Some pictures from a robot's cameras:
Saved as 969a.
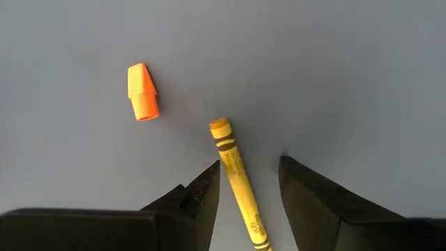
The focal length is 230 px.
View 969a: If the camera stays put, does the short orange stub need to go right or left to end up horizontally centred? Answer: Right
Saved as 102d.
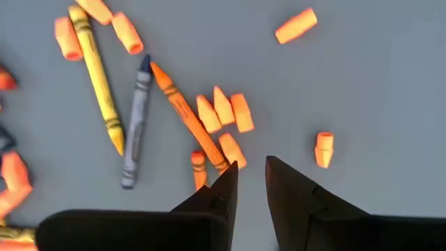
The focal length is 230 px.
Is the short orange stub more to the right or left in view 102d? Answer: Right
